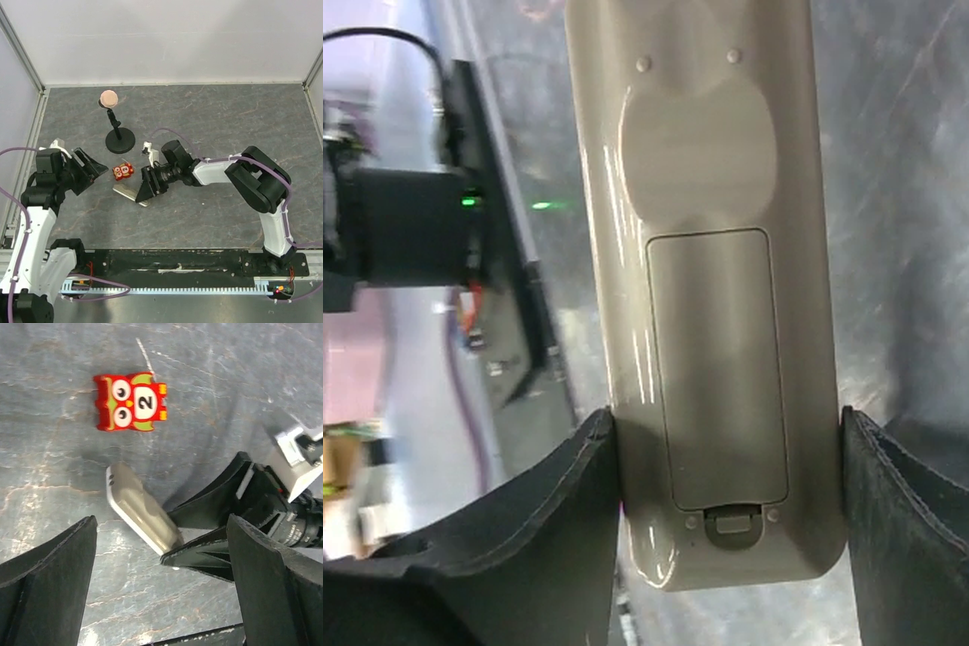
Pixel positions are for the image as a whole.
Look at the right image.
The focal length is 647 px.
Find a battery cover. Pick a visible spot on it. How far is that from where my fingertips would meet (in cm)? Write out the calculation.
Where the fingertips would meet: pixel (734, 422), depth ≈ 14.9 cm
Battery cover: pixel (716, 368), depth ≈ 12.7 cm
Ahead = object depth - fingertip depth = 12.7 - 14.9 = -2.2 cm
Right of the fingertips ≈ -0.3 cm
Down from the fingertips ≈ -1.3 cm
Total distance = sqrt(ahead^2 + right^2 + down^2) = sqrt((-2.2)^2 + (-0.3)^2 + (-1.3)^2) = 2.6 cm
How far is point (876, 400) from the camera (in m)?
0.154
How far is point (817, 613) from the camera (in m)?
0.178
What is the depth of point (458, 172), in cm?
35.6
